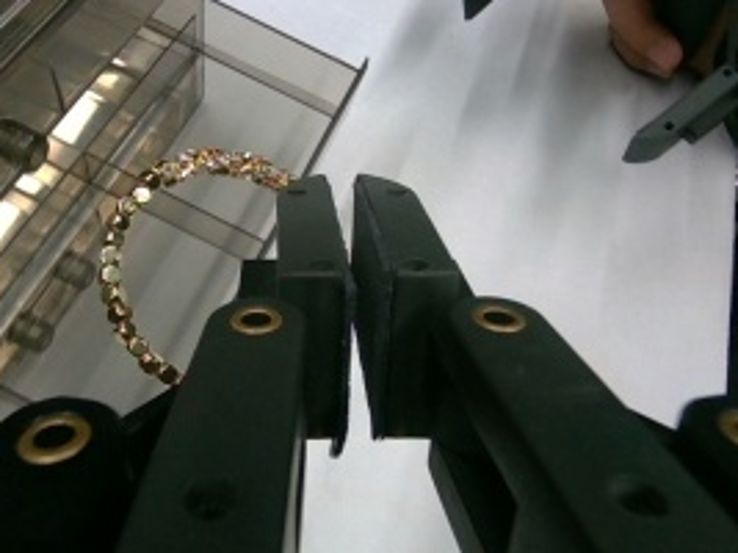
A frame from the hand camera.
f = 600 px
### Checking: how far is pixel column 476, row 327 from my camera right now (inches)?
It's about 3.1 inches away.

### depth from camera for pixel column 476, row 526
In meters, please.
Depth: 0.075 meters.

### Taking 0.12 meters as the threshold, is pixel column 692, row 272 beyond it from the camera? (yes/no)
Yes

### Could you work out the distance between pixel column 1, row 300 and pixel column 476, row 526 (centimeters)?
15.7 centimeters or so.

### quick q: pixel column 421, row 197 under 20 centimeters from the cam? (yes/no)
No

